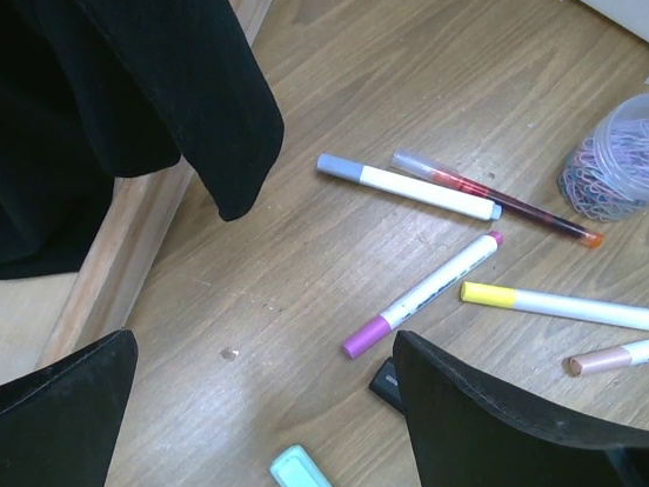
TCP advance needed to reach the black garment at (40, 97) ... 10.5 cm.
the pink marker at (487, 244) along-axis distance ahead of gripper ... 12.3 cm.
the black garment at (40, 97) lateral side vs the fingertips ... Left.
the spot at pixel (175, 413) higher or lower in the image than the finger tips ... Lower.
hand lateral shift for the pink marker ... Right by 13.5 cm.
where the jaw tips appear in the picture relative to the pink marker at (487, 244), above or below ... Below.
